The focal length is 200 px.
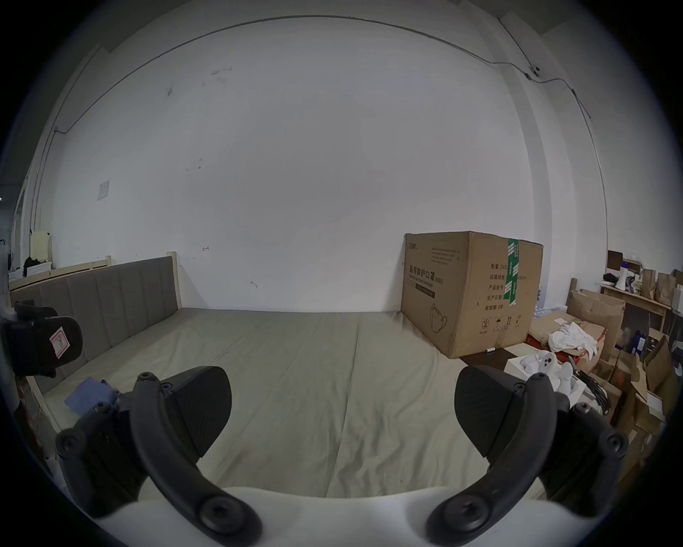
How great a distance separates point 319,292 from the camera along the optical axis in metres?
1.212

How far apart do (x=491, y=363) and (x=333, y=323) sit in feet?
2.572

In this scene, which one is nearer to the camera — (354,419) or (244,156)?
(354,419)

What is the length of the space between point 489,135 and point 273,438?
7.176 ft

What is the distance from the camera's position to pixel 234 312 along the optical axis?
111.6cm

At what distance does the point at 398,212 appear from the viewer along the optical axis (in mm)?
1177

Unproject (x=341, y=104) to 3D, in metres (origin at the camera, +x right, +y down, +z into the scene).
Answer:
(-0.001, -1.103, 1.021)

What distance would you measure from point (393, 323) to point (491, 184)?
4.270 ft

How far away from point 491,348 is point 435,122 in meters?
1.464

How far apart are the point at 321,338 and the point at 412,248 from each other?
2.322ft

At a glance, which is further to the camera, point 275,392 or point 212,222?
point 212,222

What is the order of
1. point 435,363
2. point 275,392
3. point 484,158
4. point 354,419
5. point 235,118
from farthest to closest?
point 484,158 > point 235,118 > point 435,363 > point 275,392 > point 354,419

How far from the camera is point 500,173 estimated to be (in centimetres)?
117.2

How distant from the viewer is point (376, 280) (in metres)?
1.237

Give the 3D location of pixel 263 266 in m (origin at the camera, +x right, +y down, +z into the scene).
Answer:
(-0.470, -0.042, 1.154)

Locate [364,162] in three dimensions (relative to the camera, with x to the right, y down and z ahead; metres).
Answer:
(0.142, -0.673, 1.106)

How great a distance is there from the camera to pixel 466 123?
3.550 feet

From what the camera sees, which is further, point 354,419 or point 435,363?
point 435,363

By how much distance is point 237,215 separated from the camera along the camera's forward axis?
1.088m

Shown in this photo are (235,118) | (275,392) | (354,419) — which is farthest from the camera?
(235,118)

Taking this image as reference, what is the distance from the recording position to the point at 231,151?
3.318ft

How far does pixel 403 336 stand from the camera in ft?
2.949

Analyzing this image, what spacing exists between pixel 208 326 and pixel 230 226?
60.1 centimetres
